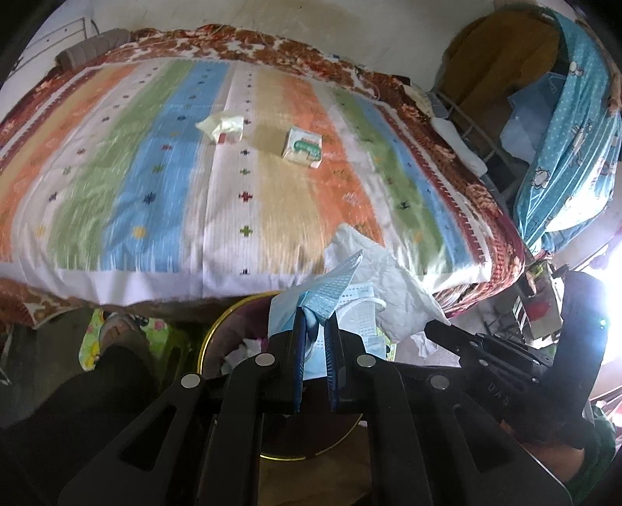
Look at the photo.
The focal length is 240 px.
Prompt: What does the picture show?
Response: A black two-jawed gripper is holding a light blue mask above a round bin, next to a striped bed with a small packet and a crumpled white item on it.

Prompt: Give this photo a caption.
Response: A gripper holds a blue face mask over a bin beside a bed with a colorful striped cover.

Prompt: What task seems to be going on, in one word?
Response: Cleaning

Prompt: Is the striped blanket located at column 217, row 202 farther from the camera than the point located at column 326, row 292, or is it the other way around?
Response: The striped blanket

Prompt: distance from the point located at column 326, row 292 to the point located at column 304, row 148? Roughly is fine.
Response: 37 centimetres

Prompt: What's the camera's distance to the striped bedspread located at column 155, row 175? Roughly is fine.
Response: 29 centimetres

